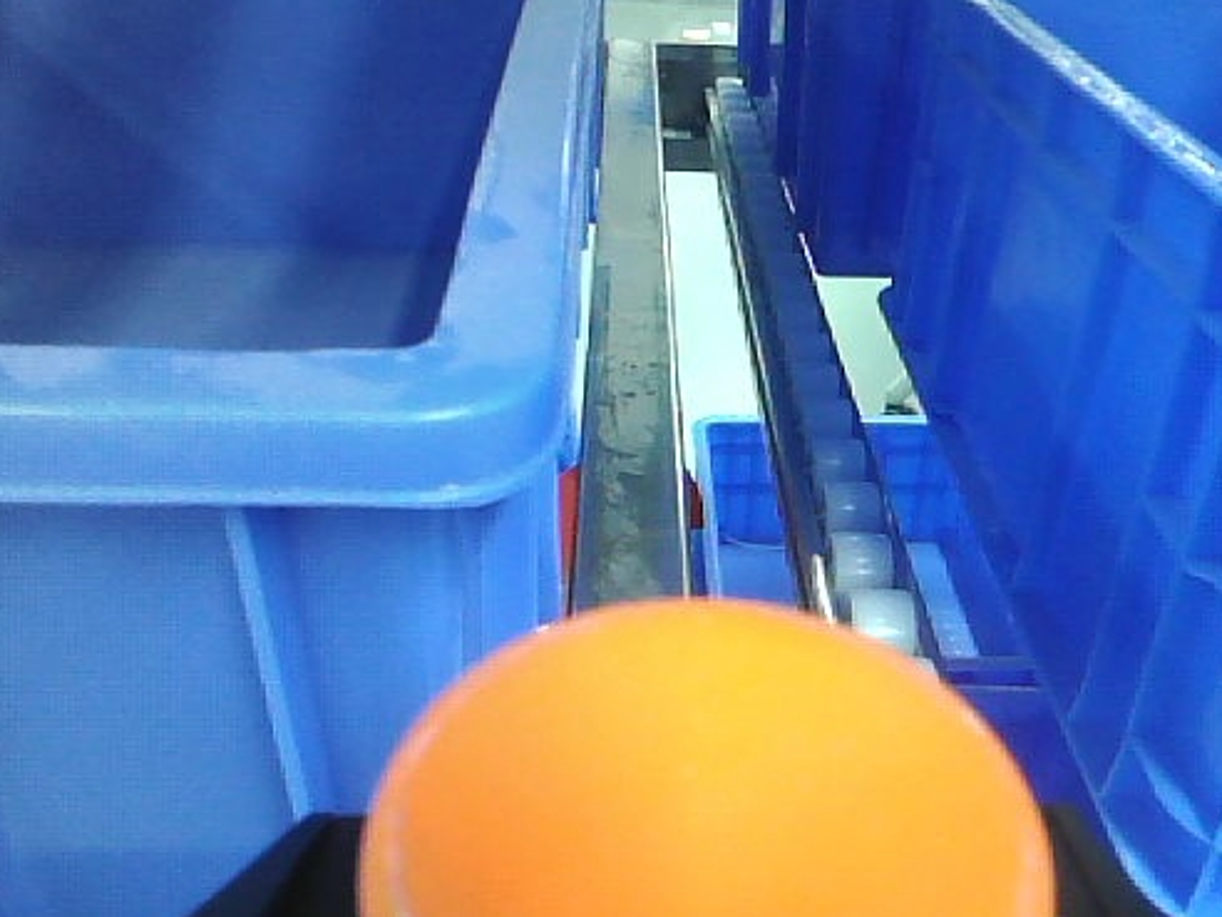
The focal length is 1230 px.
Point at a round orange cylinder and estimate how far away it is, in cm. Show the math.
Location: (704, 821)
Opposite edges: (361, 894), (1054, 894)
Apparent size = 1054 - 361 = 693 px
Actual size ≈ 4.2 cm
Depth = focal length * actual size / apparent size = 1230 * 4.2 / 693 = 7.5 cm
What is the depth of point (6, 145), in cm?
56.8
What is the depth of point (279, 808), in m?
0.203
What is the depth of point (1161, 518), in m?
0.286
